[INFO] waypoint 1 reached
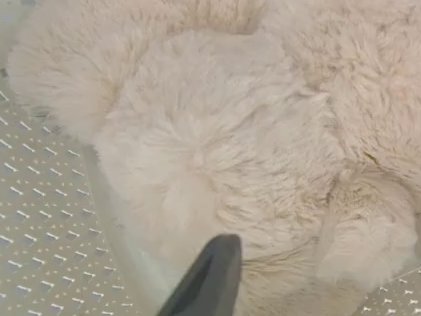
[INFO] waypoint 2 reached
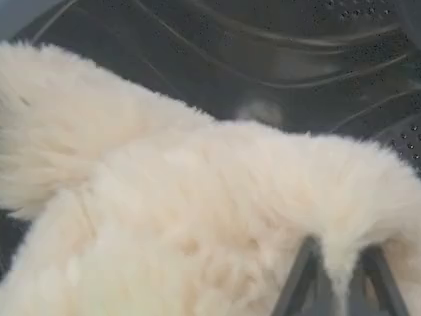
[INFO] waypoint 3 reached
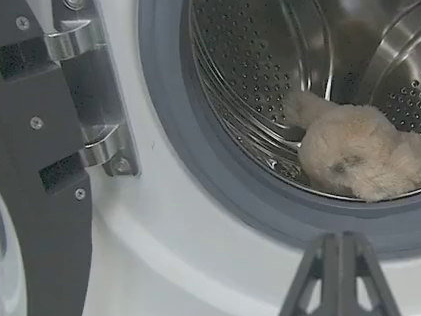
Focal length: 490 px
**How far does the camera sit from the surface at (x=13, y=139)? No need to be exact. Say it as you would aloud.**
three hundred thirty-three millimetres

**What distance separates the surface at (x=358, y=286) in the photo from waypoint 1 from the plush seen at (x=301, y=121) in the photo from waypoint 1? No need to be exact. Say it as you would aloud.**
seventy-eight millimetres

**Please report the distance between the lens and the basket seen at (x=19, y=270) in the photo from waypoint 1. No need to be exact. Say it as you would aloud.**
two hundred fifty-six millimetres

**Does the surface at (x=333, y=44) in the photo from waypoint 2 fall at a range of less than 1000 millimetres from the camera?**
yes

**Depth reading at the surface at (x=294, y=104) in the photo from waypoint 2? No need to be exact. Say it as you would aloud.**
five hundred thirty-five millimetres

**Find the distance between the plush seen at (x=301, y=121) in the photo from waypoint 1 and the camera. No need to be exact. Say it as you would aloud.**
one hundred ninety-six millimetres

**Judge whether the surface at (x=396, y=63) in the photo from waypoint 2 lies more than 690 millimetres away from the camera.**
no

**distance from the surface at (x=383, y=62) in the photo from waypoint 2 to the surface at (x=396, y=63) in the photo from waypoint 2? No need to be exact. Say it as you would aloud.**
fifteen millimetres

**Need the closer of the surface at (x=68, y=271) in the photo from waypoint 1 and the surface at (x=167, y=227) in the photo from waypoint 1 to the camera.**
the surface at (x=167, y=227) in the photo from waypoint 1

